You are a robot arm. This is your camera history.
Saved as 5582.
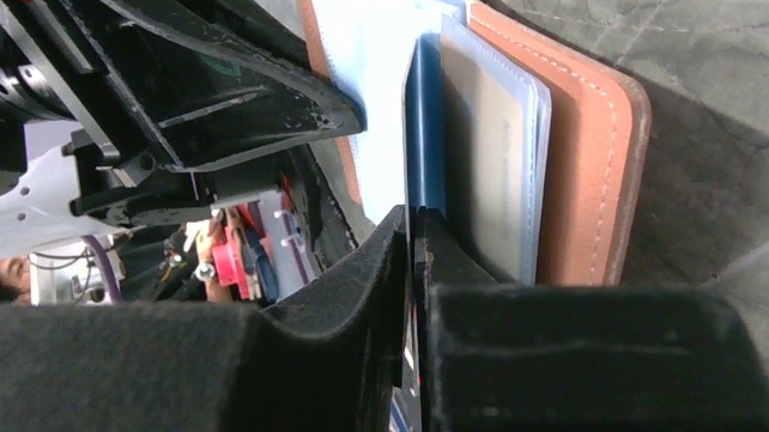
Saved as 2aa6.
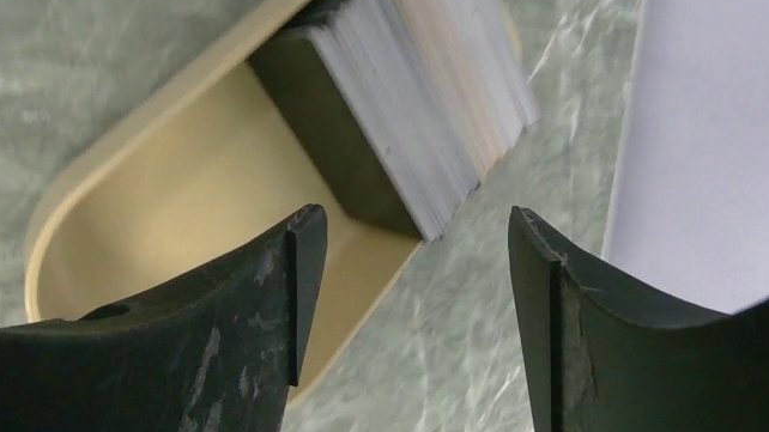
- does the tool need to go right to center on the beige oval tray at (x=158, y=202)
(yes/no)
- no
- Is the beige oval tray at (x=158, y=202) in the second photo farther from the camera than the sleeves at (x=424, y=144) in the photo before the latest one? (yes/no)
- yes
